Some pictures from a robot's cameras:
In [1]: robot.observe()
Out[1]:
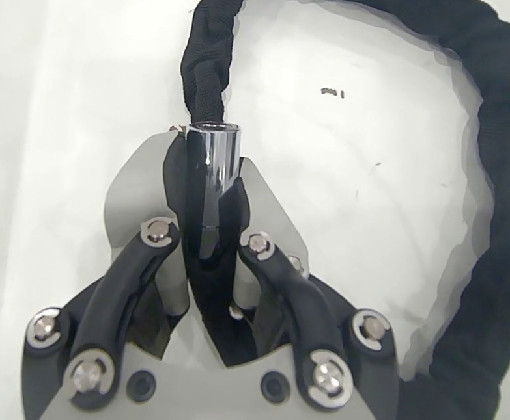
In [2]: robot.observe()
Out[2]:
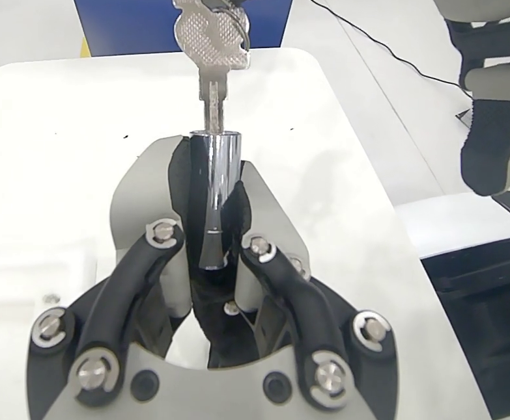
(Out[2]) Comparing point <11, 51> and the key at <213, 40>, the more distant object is point <11, 51>.
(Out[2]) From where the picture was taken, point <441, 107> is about 152 centimetres away.
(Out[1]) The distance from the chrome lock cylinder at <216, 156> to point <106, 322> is 6 centimetres.
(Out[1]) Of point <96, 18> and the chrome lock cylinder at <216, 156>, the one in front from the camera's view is the chrome lock cylinder at <216, 156>.
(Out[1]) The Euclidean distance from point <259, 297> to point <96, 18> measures 16 centimetres.
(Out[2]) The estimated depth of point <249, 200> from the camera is 11 centimetres.
